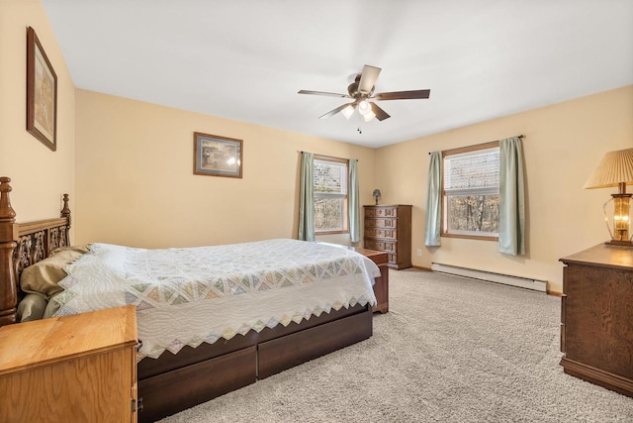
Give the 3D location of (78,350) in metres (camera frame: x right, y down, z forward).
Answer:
(-0.74, 0.43, 0.82)

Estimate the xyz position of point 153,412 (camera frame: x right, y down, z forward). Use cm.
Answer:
(-86, 106, 139)

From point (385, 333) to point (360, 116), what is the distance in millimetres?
2879

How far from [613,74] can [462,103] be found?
1.35 meters

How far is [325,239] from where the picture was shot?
5039mm

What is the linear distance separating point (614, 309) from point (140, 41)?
3.89 metres

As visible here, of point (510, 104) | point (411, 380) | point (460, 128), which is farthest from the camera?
point (460, 128)

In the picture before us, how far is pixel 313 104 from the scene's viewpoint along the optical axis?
338cm

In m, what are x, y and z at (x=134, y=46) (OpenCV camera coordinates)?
(-1.53, -1.39, 2.20)

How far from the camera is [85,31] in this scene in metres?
2.03

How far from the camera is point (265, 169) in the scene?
4266 mm

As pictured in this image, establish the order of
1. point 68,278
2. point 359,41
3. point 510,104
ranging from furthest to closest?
point 510,104 > point 359,41 > point 68,278

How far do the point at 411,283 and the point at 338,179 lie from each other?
241 centimetres

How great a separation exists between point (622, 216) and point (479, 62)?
198 centimetres

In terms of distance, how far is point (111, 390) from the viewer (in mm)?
861

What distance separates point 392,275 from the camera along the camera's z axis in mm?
4449

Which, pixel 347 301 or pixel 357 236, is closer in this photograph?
pixel 347 301

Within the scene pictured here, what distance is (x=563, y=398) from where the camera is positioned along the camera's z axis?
1.56 m

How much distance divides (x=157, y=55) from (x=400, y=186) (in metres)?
4.41

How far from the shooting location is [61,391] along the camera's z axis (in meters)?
0.80

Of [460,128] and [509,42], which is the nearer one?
[509,42]

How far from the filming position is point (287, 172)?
449 centimetres
